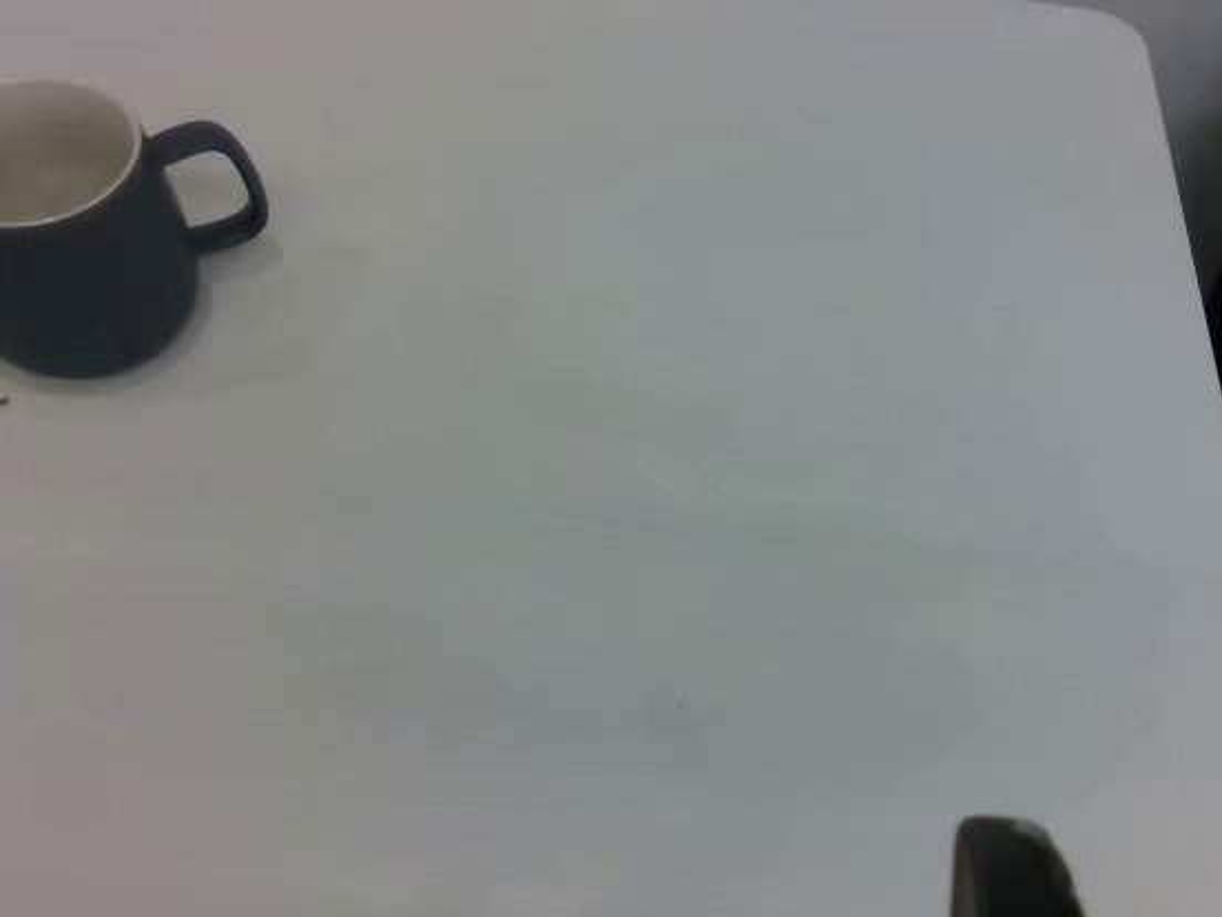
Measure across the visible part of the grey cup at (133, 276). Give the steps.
Actual span ≈ 10.0 cm
Endpoints: (133, 116), (133, 366)
Apparent span = 366 - 116 = 250 px
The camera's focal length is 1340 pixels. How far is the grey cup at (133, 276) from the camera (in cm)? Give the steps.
Depth = focal length × actual span / apparent span = 1340 × 10.0 / 250 = 53.6 cm
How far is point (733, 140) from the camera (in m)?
0.659
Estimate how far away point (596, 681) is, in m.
0.505
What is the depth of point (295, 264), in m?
0.595
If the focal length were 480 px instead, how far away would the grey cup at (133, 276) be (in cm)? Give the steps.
Depth = focal length × actual span / apparent span = 480 × 10.0 / 250 = 19.2 cm
